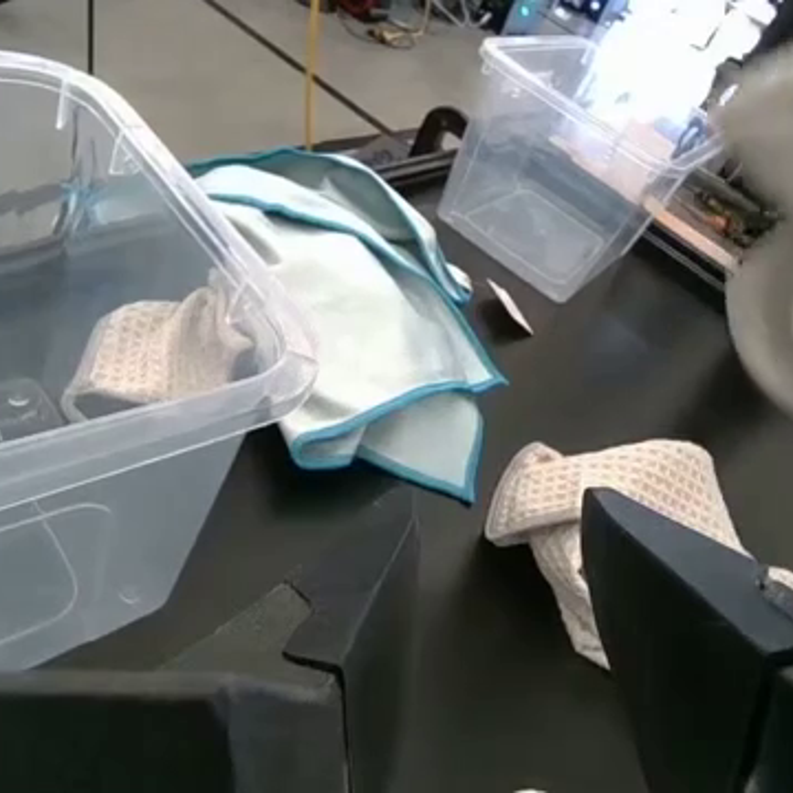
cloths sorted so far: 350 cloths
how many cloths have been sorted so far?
350 cloths
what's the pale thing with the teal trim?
a folded, crumpled cloth
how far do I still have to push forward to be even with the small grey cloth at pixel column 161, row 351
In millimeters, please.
170 mm
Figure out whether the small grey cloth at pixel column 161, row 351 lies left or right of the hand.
left
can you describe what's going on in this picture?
a dark gripper is reaching over a black tabletop with some cloths and clear plastic bins on it. one waffle-textured cloth lies near the jaws and another can be seen at the bin on the left, with a pale cloth with teal edges in between. there's a bright glare and some clutter in the background.
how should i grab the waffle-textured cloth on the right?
pinch a raised fold and lift gently
